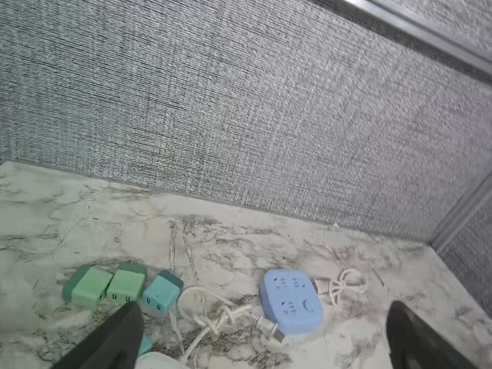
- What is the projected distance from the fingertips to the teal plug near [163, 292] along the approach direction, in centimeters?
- 18 centimeters
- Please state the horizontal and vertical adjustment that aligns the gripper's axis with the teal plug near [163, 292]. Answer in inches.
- 5 inches left / 9 inches down
